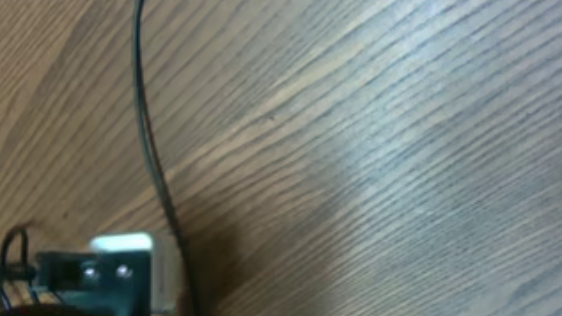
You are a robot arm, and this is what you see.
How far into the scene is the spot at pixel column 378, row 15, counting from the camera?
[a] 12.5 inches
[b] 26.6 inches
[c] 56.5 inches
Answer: [a]
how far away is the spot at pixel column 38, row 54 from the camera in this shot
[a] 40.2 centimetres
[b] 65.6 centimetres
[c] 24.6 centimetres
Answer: [a]
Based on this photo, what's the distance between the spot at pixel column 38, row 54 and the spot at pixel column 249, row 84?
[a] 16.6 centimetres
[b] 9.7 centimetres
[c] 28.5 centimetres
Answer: [a]
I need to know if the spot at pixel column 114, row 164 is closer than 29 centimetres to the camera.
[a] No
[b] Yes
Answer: [a]
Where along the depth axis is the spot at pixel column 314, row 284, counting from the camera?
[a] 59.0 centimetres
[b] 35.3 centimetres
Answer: [b]
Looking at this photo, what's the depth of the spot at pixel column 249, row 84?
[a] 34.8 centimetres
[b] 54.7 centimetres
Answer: [a]
